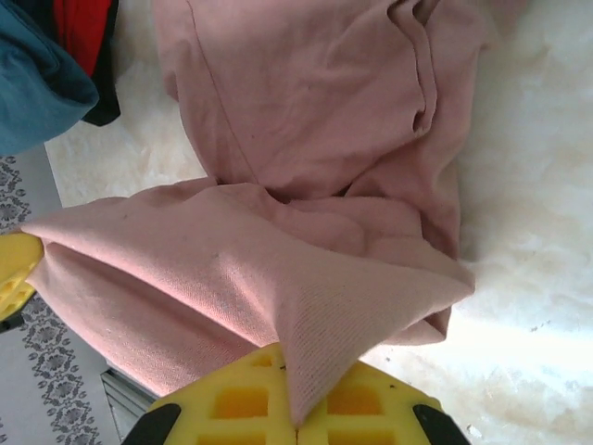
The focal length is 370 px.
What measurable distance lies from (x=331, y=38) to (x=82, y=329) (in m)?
0.21

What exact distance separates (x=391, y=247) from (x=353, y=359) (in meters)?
0.12

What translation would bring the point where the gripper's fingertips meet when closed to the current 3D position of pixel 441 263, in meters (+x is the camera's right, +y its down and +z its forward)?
(0.070, -0.017, 0.085)

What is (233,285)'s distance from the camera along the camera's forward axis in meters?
0.13

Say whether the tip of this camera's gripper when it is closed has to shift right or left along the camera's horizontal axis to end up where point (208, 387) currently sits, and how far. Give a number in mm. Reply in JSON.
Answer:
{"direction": "left", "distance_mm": 17}

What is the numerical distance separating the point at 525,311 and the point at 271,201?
15.8 cm

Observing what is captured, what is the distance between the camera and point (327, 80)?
21.4 cm

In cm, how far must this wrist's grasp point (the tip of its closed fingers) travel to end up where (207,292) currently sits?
5.2

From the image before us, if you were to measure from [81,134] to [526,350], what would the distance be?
1.873 ft

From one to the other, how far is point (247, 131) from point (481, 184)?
0.531ft

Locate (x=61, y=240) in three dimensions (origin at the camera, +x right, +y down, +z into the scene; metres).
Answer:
(-0.123, 0.007, 0.190)

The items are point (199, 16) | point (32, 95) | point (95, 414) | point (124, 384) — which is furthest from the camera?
point (95, 414)

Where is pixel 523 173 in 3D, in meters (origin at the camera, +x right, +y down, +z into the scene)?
(0.111, -0.026, 0.177)

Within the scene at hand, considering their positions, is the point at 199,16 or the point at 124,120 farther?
the point at 124,120

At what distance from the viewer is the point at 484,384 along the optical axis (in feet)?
0.71

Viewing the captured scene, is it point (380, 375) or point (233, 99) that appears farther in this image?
point (233, 99)

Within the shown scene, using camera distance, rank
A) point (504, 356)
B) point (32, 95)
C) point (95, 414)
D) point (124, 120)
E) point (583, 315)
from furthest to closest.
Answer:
point (95, 414)
point (124, 120)
point (32, 95)
point (504, 356)
point (583, 315)

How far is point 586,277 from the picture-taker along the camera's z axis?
17.1 cm

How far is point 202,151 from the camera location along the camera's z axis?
294 millimetres

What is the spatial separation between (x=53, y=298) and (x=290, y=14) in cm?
21.8

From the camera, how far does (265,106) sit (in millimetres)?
254

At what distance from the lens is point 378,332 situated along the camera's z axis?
0.09 m

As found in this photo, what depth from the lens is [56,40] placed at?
360 millimetres

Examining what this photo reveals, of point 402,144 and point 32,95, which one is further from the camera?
point 32,95

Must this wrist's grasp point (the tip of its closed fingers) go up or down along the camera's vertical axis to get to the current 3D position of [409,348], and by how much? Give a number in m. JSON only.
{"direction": "down", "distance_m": 0.047}

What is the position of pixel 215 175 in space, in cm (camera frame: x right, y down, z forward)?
(-6.5, -4.1, 29.4)

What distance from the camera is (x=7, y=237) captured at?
207 millimetres
